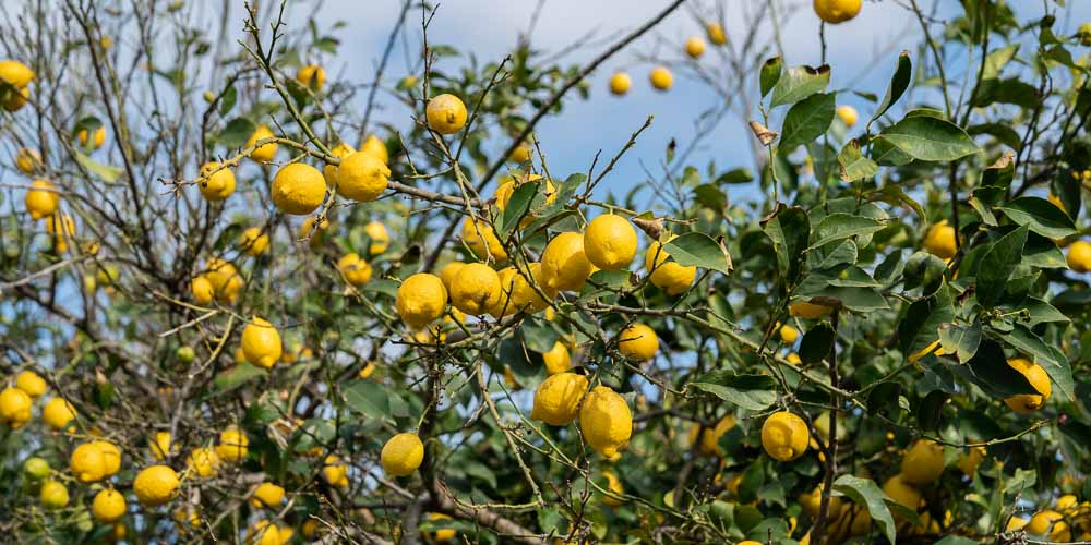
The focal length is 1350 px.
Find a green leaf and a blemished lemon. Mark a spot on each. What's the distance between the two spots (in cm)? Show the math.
Green leaf: pixel (928, 138), depth ≈ 145.8 cm
Blemished lemon: pixel (606, 421), depth ≈ 136.6 cm
Offset in the image plane ≈ 46.2 cm
Depth offset = 145.8 − 136.6 = 9.2 cm
Distance = √(offset in the image plane² + depth offset²) = √(46.2² + 9.2²) = 47.1 cm
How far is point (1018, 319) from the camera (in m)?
1.409
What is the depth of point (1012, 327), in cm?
140.2
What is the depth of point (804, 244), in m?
1.416
